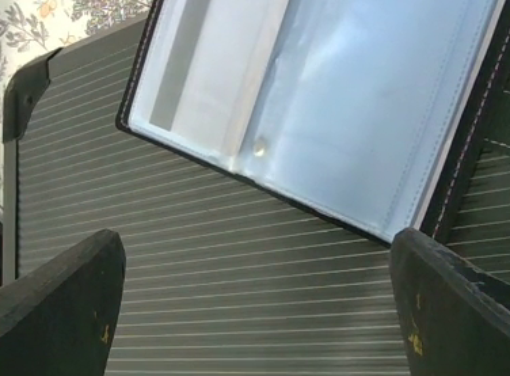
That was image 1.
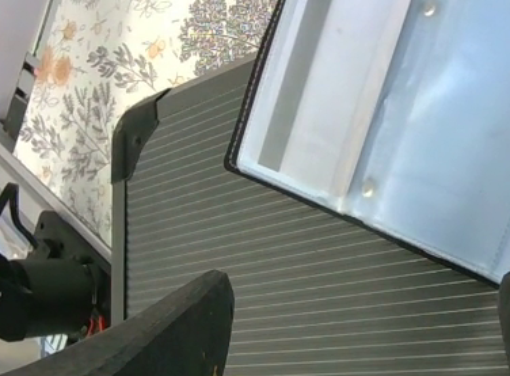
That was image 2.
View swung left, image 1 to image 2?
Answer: Yes.
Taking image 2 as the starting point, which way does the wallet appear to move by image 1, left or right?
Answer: Left.
